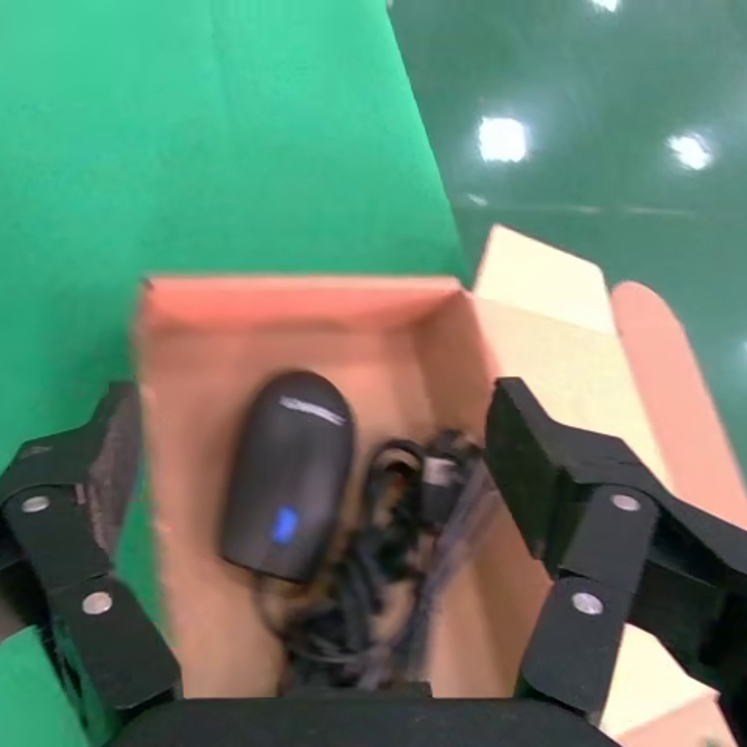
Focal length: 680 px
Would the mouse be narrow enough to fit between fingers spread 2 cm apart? no
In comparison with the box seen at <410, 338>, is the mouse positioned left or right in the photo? left
